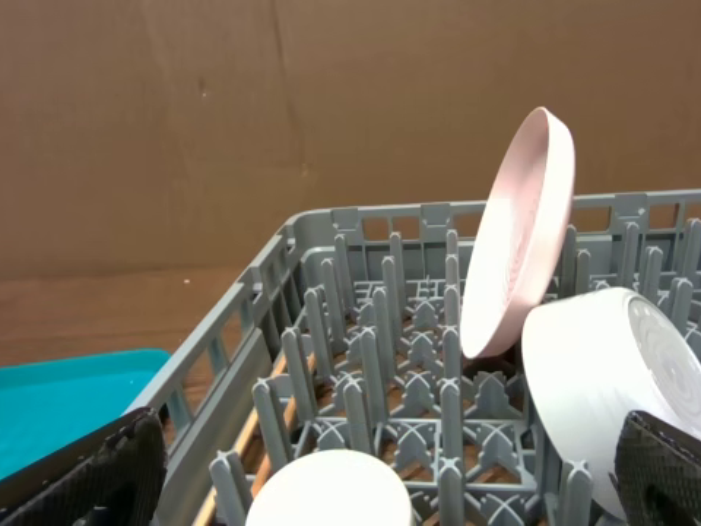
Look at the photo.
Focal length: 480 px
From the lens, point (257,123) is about 23 inches away.
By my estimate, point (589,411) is 8 inches from the camera.
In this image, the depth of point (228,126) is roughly 23 inches.
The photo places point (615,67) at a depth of 19 inches.
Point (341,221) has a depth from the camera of 20 inches.
